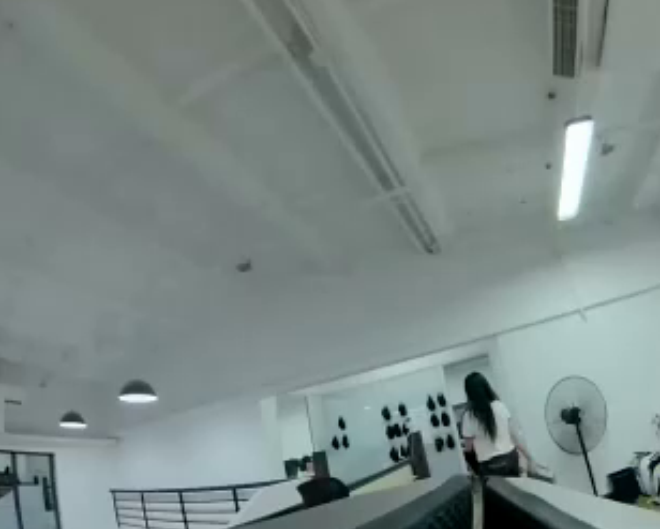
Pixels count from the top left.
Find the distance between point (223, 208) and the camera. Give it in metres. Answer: Depth: 3.45 m.
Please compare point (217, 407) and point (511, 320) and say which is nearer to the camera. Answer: The nearer one is point (511, 320).
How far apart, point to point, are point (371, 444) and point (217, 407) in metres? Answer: Approximately 2.64 m.
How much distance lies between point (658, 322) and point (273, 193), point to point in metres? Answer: ~4.37 m
